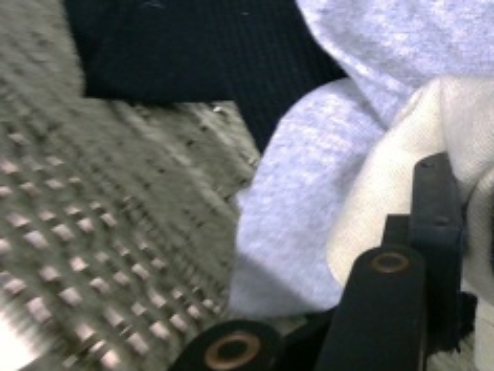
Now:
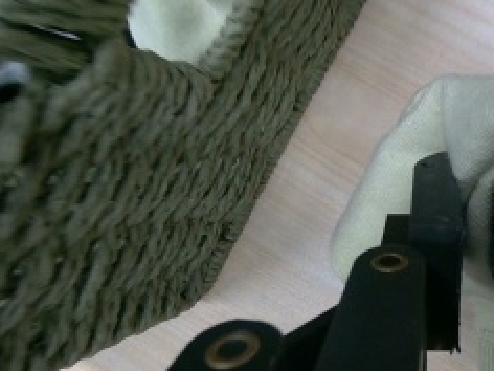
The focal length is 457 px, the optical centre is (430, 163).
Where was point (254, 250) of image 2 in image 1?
out of view
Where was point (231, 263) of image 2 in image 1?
out of view
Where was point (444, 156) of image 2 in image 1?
moved
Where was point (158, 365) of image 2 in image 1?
out of view
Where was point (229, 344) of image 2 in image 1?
on the gripper
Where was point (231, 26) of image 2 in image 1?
out of view
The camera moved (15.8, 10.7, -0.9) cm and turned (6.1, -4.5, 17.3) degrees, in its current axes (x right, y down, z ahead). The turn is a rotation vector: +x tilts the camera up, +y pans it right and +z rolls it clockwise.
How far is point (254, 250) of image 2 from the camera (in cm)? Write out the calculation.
In image 1: out of view, so can't triangulate
Estimated depth ≈ 18.1 cm
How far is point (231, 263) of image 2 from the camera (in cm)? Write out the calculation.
In image 1: out of view, so can't triangulate
Estimated depth ≈ 18.2 cm
